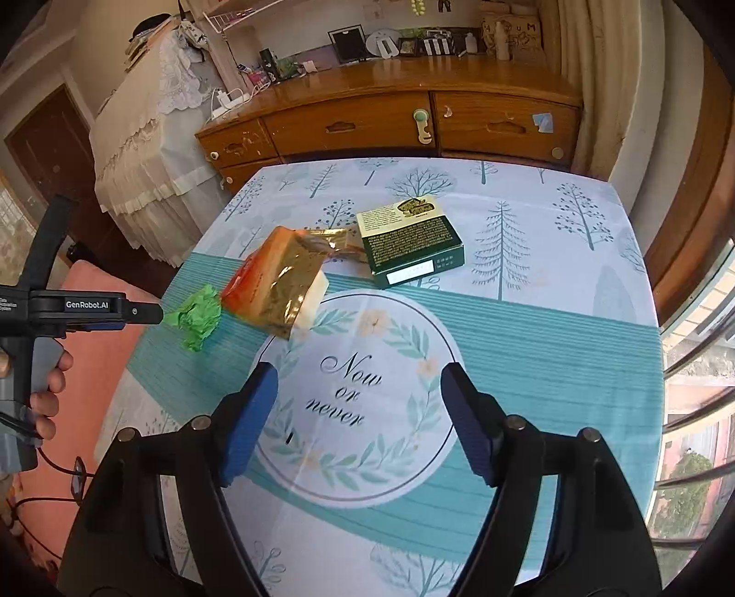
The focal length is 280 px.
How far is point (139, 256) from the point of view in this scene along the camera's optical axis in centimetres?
193.3

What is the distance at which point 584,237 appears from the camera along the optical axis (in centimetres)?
24.7

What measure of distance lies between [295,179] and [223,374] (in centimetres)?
34.4

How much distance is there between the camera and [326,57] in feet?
2.663

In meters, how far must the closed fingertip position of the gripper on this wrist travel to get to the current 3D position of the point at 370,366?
0.111

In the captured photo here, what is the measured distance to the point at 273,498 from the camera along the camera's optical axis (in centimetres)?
18.3

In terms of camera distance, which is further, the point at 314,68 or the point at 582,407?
the point at 314,68

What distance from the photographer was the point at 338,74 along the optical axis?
2.341 ft

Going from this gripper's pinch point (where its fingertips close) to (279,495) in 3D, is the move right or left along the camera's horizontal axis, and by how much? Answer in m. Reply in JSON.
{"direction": "left", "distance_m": 0.068}

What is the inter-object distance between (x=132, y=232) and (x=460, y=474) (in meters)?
2.452

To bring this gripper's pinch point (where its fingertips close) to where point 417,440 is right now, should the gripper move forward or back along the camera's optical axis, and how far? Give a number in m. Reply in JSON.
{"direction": "forward", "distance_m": 0.061}

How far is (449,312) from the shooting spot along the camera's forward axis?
0.809 ft

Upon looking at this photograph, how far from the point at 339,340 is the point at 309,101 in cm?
63.8

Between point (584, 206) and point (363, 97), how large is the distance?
523mm

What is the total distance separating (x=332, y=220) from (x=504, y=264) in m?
0.219

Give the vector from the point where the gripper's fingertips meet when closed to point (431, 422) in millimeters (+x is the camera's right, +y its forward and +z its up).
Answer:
(53, 66, -65)

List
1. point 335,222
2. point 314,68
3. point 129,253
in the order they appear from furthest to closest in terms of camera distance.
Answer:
point 129,253 > point 314,68 > point 335,222

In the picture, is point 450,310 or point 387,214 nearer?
point 450,310

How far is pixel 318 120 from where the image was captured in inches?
25.39

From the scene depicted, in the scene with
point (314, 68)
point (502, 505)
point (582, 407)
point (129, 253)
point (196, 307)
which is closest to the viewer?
point (502, 505)

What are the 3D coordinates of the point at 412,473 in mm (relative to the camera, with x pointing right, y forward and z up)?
(39, 176, -136)

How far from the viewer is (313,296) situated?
0.271 m

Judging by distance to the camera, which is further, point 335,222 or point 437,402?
point 335,222

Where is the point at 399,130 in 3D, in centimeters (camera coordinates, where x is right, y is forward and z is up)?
(9.4, 59.3, 37.7)

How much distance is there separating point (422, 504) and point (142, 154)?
1.452 meters

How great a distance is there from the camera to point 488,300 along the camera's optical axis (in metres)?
0.242

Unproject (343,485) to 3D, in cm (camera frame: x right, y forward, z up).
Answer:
(-1.3, 18.1, -15.1)
